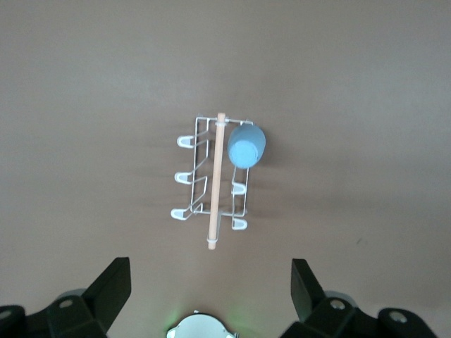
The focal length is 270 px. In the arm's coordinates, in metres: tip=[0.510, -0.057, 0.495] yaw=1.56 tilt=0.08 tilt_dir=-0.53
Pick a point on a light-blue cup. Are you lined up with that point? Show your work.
Light-blue cup: pixel (246, 144)
Spot straight below the gripper: (232, 164)
Error right in the image: about 0.031 m
Error up in the image: about 0.057 m
Image right, in the arm's axes = (cos(yaw), sin(yaw)) = (cos(1.56), sin(1.56)) = (0.011, 1.000)
Image up, in the arm's axes = (-sin(yaw), cos(yaw)) = (-1.000, 0.011)
Move = error right * image right + error up * image up = 0.031 * (0.011, 1.000) + 0.057 * (-1.000, 0.011) = (-0.057, 0.032) m
Target = tip + move = (0.510, -0.057) + (-0.057, 0.032) = (0.453, -0.025) m
Distance to move = sqrt((-0.057)^2 + 0.032^2) = 0.065 m
Lined up (within 0.02 m)? 0.065 >= 0.02, so no
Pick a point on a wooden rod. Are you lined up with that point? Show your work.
Wooden rod: pixel (221, 116)
Spot straight below the gripper: (232, 164)
Error right in the image: about -0.012 m
Error up in the image: about 0.106 m
Image right, in the arm's axes = (cos(yaw), sin(yaw)) = (cos(1.56), sin(1.56)) = (0.011, 1.000)
Image up, in the arm's axes = (-sin(yaw), cos(yaw)) = (-1.000, 0.011)
Move = error right * image right + error up * image up = -0.012 * (0.011, 1.000) + 0.106 * (-1.000, 0.011) = (-0.106, -0.011) m
Target = tip + move = (0.510, -0.057) + (-0.106, -0.011) = (0.404, -0.068) m
Distance to move = sqrt((-0.106)^2 + (-0.011)^2) = 0.107 m
Lined up (within 0.02 m)? 0.107 >= 0.02, so no
